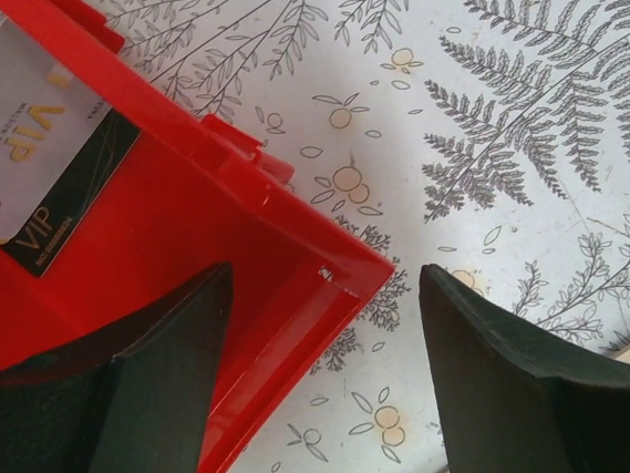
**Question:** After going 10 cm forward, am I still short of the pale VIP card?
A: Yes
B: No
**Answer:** B: No

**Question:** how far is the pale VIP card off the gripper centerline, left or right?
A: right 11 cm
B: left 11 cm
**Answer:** B: left 11 cm

